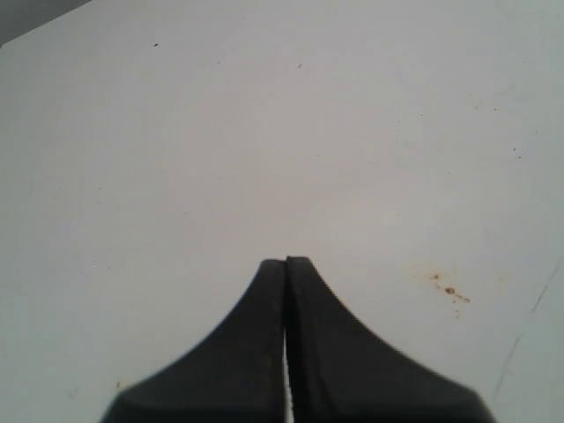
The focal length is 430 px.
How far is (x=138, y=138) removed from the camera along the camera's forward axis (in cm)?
46.2

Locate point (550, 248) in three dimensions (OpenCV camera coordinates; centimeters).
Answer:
(15.3, 3.2, 24.9)

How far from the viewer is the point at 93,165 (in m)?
0.463

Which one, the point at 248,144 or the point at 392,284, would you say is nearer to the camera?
the point at 392,284

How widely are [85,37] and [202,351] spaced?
668 millimetres

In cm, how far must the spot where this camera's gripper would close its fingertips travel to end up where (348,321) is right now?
3.9

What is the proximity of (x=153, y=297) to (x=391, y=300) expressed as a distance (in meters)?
0.181

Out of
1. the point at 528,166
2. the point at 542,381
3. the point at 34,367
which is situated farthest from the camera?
the point at 34,367

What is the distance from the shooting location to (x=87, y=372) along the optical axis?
0.319m

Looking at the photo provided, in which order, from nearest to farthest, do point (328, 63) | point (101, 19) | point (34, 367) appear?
1. point (34, 367)
2. point (328, 63)
3. point (101, 19)

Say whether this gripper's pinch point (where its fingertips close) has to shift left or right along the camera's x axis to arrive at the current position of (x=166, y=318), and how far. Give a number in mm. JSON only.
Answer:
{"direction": "left", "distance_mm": 85}

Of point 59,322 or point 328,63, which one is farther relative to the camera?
point 328,63

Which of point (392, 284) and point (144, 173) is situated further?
point (144, 173)

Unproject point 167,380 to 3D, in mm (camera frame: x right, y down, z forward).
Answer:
(-16, 26, 60)

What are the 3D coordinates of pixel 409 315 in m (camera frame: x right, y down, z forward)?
(0.076, 0.073, 0.256)

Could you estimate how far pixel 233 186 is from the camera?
375mm

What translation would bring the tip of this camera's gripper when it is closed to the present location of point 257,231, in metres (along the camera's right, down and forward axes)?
(-0.019, -0.001, 0.218)

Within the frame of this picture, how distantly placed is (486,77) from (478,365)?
8.72 inches

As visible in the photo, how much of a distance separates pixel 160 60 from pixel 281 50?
0.163m

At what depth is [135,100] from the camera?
0.505 metres

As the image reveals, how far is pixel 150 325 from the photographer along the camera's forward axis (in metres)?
0.322

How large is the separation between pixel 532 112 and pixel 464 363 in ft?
0.604

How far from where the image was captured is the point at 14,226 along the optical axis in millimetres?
452

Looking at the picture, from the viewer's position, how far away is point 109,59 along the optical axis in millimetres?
575

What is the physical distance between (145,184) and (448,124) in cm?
27.5

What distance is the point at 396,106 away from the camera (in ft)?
1.184

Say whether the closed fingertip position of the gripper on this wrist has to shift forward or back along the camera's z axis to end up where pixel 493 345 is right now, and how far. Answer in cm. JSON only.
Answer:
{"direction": "forward", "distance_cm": 11.0}
